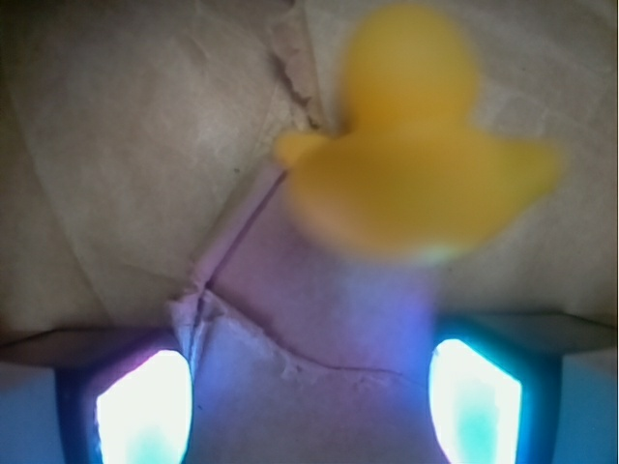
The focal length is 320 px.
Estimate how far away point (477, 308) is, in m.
0.06
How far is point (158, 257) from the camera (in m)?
0.06
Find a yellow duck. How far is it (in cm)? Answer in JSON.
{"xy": [416, 184], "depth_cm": 6.0}
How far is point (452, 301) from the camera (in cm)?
6.2
